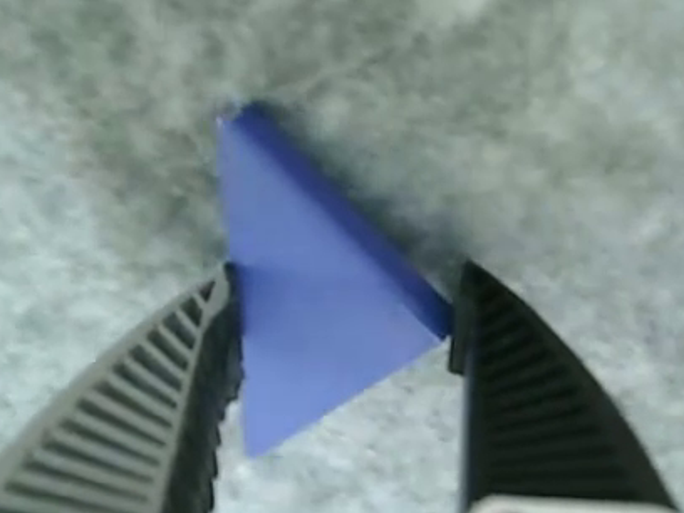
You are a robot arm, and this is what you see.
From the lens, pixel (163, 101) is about 105mm away.
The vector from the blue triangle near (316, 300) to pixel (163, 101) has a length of 37mm.
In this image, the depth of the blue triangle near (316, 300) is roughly 116mm.
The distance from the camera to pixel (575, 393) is 99mm.
